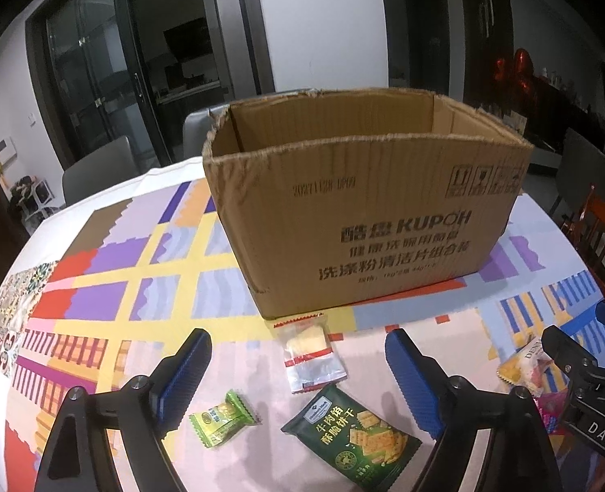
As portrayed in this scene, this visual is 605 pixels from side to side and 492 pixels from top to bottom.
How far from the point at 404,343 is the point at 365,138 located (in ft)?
0.313

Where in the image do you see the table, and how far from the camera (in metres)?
(110, 346), 0.201 metres

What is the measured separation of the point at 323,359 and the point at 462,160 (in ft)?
0.550

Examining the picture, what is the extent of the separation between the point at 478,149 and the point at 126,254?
0.431 m

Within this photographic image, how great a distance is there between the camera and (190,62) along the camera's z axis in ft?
8.317

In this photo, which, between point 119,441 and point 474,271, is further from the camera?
point 474,271

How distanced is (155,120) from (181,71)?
240.4 cm

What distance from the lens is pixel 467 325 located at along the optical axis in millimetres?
184

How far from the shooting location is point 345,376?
16.7 centimetres

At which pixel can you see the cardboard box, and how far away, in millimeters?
(365,231), 153 millimeters

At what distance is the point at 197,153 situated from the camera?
56.4 cm

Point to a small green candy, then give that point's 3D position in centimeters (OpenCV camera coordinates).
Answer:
(222,423), at (-5.7, 12.6, 13.9)

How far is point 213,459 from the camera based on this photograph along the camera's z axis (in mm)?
126

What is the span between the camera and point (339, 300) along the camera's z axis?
20.7 cm

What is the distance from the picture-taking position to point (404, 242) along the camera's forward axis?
16.6 cm

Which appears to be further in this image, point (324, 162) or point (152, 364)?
point (152, 364)

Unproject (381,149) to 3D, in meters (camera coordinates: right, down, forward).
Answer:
(0.039, -0.049, 0.114)

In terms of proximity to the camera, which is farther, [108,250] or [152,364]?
[108,250]

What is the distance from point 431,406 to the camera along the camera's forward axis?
60 millimetres

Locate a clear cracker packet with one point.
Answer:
(311,360)

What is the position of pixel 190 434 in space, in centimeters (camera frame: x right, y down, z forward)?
(-8.9, 14.7, 14.0)

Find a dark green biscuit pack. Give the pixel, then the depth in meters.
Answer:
(351, 435), 0.128 meters
